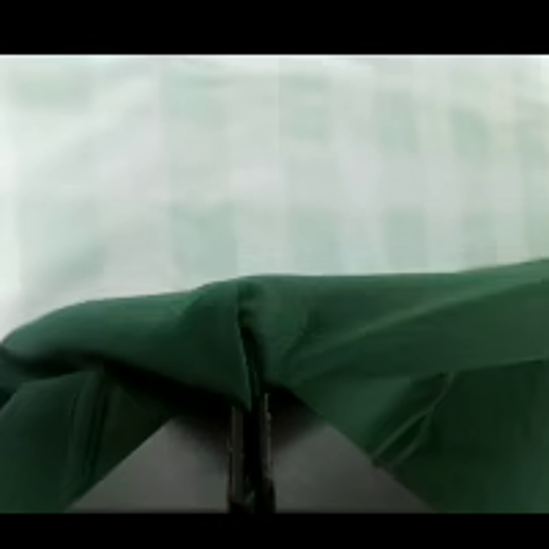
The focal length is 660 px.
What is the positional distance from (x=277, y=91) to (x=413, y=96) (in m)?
0.116

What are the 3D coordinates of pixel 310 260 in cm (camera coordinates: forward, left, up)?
(39.5, -2.1, 0.8)

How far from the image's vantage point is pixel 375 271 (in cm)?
42.5

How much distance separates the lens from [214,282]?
35.4 cm

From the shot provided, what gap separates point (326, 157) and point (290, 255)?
6.9cm

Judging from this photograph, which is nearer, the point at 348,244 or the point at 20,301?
the point at 20,301

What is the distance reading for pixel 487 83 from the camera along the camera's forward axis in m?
0.505

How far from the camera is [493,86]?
1.669 ft

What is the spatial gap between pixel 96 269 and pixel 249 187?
0.339 ft

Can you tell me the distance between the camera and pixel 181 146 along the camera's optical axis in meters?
0.355

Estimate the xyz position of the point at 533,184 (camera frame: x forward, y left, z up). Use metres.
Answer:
(0.527, -0.205, 0.071)

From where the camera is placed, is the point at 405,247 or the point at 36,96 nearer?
the point at 36,96

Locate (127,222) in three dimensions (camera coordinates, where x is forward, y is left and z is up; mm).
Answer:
(332, 75, 26)

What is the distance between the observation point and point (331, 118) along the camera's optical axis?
41.7 cm

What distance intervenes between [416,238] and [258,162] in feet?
0.431

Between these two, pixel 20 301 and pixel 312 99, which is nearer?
pixel 20 301

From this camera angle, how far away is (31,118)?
31.1cm

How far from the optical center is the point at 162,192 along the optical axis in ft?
1.132

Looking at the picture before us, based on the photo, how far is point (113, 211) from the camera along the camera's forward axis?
0.329 m

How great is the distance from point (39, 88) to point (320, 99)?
174mm

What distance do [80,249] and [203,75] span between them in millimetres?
124
